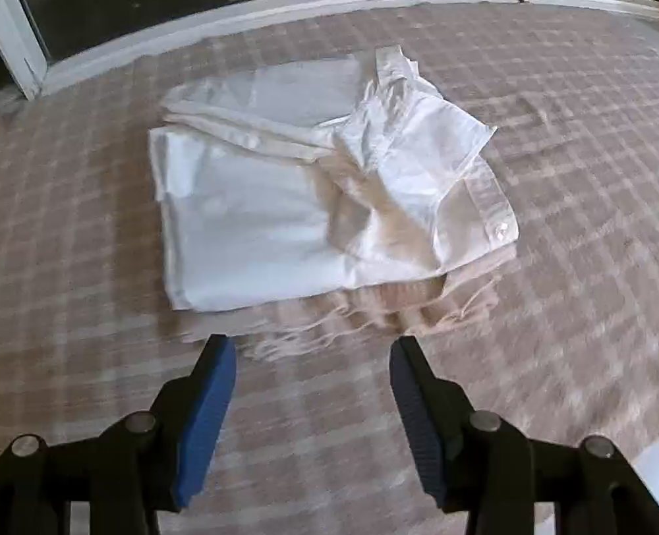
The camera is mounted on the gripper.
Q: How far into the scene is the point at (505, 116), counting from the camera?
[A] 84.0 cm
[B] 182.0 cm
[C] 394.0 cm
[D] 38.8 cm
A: D
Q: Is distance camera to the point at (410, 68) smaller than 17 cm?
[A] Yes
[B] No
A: B
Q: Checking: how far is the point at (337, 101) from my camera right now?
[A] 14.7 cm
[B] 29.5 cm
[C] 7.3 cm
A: B
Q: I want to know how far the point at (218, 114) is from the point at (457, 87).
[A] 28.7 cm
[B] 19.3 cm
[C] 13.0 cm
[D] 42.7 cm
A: A
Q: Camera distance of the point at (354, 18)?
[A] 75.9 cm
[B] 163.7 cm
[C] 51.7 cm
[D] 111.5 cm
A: C
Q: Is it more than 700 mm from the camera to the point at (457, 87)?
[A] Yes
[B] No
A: B
